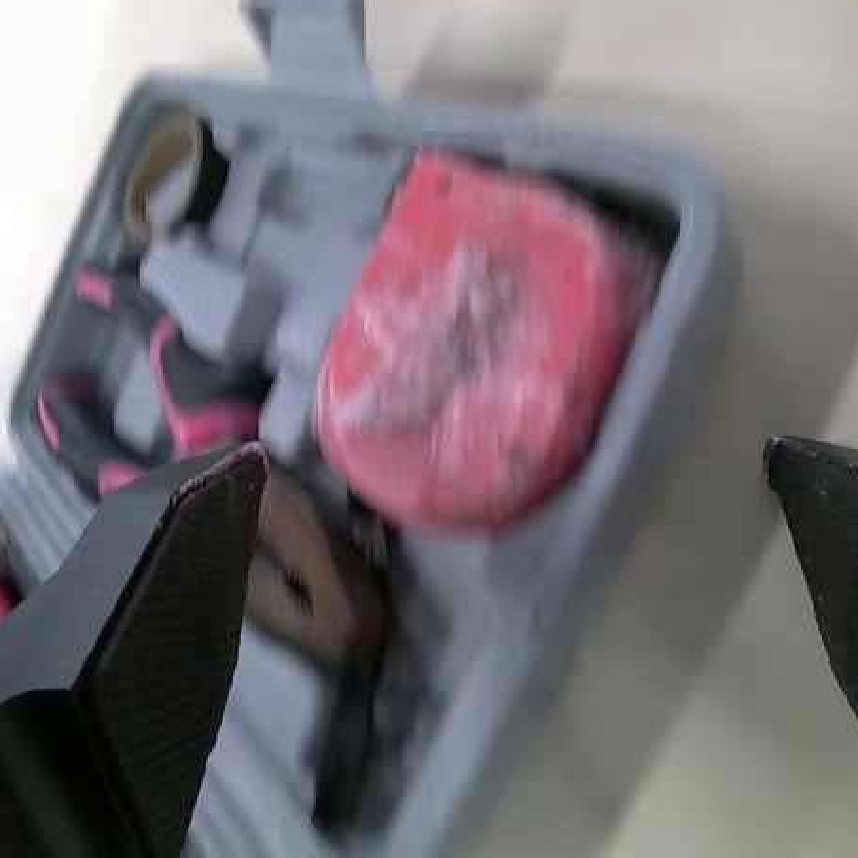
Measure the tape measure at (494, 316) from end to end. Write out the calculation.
True span: about 5.5 cm
Edges: (400, 522), (554, 185)
Apparent span = sqrt((554 - 400)^2 + (522 - 185)^2) = 371 px
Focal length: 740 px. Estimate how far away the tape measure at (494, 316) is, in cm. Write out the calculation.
Depth = focal length * true span / apparent span = 740 * 5.5 / 371 = 11.0 cm
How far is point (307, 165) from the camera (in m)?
0.170
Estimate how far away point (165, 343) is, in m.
0.181
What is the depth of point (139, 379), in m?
0.206
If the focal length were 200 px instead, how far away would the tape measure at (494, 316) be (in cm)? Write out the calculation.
Depth = focal length * true span / apparent span = 200 * 5.5 / 371 = 3.0 cm
